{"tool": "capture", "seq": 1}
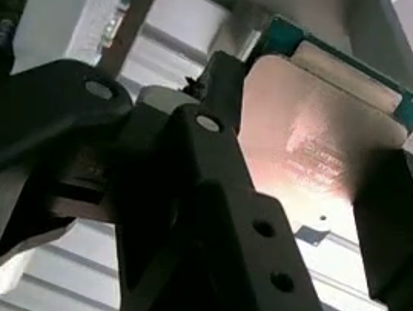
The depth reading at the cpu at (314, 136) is 6 in.
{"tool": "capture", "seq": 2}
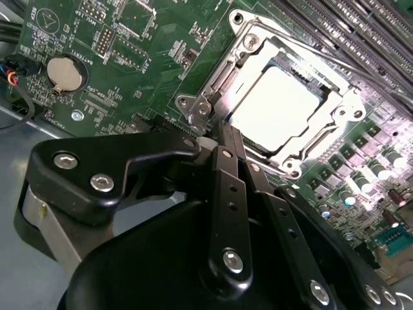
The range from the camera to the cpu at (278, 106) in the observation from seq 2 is 6 in.
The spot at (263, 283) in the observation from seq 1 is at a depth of 3 in.
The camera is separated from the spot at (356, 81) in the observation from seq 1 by 5 in.
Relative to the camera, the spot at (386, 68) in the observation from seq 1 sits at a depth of 11 in.
